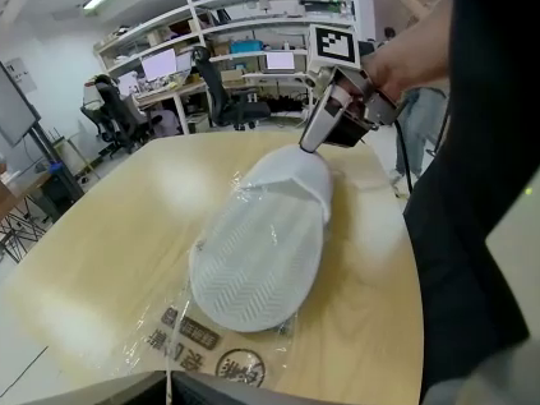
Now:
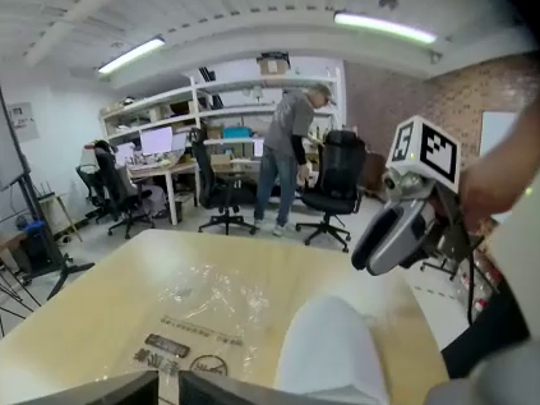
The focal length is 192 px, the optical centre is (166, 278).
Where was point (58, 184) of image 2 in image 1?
[65, 128]
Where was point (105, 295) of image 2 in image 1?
[125, 181]
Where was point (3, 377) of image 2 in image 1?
[60, 238]
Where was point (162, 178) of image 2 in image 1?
[171, 101]
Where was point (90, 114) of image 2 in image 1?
[84, 52]
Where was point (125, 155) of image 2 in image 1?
[129, 84]
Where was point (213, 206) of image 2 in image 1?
[227, 123]
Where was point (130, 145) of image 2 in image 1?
[132, 73]
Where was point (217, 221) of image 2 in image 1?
hidden
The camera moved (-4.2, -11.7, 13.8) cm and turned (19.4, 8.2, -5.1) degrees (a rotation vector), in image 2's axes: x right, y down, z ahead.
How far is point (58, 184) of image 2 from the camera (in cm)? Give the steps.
Match in image 1: (65, 128)
Lens distortion: too large to triangulate
Depth ≈ 263.9 cm
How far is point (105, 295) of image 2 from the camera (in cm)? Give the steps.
Match in image 1: (125, 181)
Lens distortion: too large to triangulate
Depth ≈ 31.4 cm
